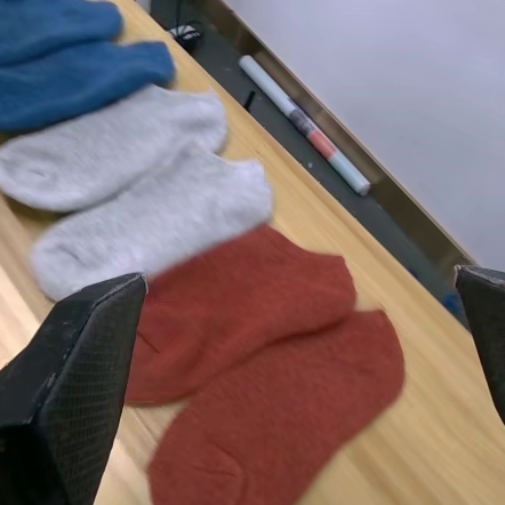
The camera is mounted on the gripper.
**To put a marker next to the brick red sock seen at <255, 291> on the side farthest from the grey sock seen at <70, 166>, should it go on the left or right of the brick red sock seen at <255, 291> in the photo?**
right

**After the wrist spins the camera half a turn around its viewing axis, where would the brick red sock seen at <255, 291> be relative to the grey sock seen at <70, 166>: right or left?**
left

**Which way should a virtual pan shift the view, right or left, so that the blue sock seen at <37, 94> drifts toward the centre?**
left

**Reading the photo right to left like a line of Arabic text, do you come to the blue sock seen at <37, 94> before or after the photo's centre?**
after

